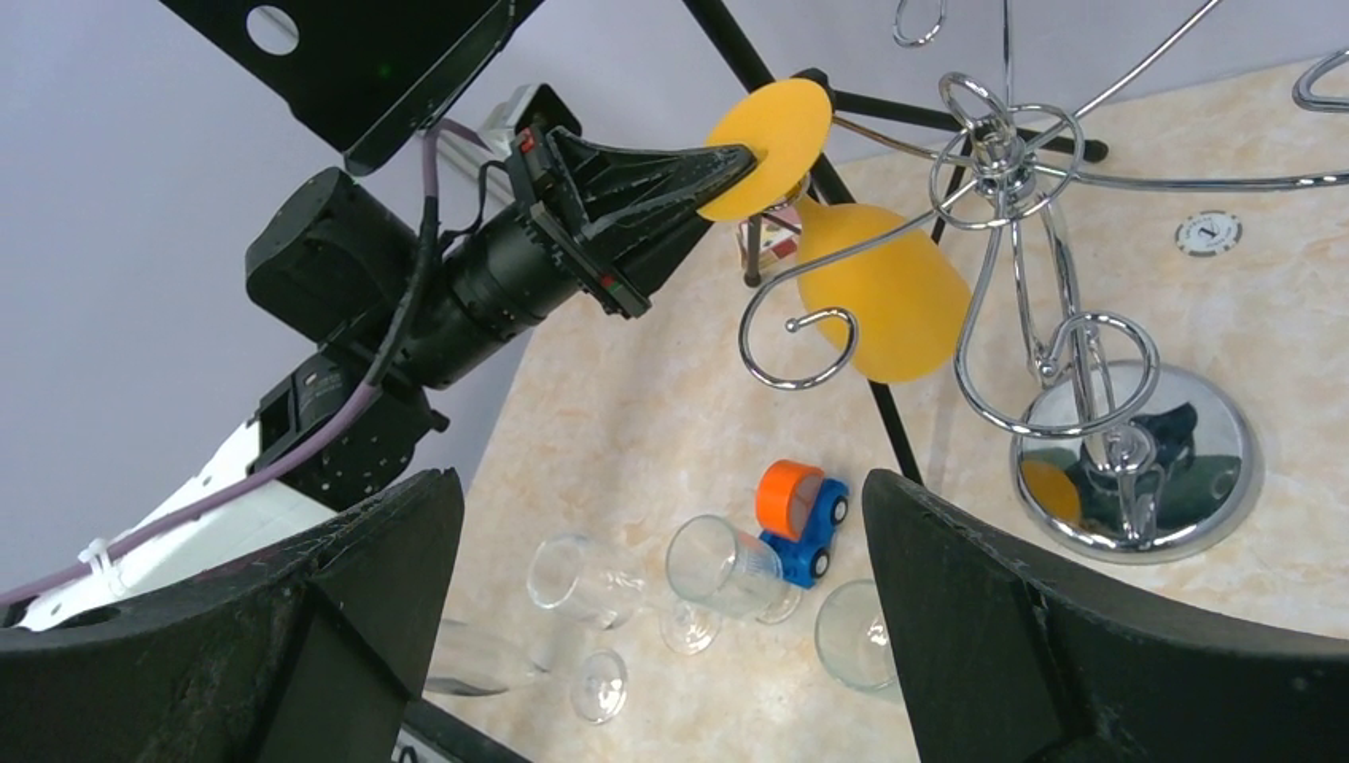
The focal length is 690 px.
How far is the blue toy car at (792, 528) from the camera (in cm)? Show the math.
Actual span ≈ 8.4 cm
Edges: (782, 562), (813, 468)
Span in the image = sqrt((813 - 782)^2 + (562 - 468)^2) = 99 px
Depth = focal length * actual span / span in the image = 690 * 8.4 / 99 = 58.5 cm
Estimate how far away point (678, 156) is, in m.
0.327
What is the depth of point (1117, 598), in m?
0.080
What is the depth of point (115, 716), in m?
0.056
